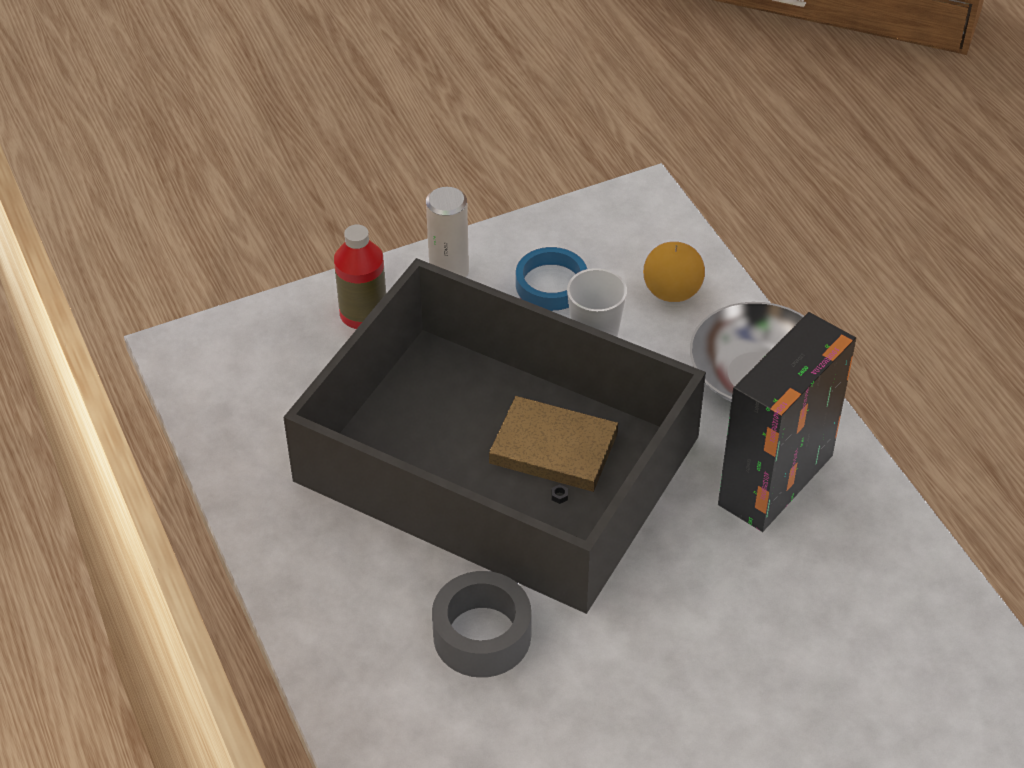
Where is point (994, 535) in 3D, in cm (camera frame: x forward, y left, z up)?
(308.9, -81.3, -25.5)

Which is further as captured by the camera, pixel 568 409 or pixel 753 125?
pixel 753 125

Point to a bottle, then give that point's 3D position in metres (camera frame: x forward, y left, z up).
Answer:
(358,276), at (2.309, 0.193, 0.135)

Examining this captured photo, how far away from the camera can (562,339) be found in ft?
7.37

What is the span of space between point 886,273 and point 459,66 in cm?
103.9

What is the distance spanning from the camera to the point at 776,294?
136.48 inches

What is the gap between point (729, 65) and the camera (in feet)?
12.86

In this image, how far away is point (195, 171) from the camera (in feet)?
12.14

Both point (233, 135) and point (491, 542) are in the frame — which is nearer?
point (491, 542)

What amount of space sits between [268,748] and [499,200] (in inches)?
50.60

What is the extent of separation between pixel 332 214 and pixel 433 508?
1.61m

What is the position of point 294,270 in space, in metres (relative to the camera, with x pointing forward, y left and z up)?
(3.513, 0.417, 0.218)

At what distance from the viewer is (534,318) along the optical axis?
2246mm

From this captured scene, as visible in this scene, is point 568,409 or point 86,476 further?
point 568,409

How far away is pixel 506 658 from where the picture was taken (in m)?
2.02

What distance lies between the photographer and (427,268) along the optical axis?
228.7 cm

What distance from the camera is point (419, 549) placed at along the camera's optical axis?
7.046 feet

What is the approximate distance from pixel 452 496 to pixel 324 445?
6.77 inches
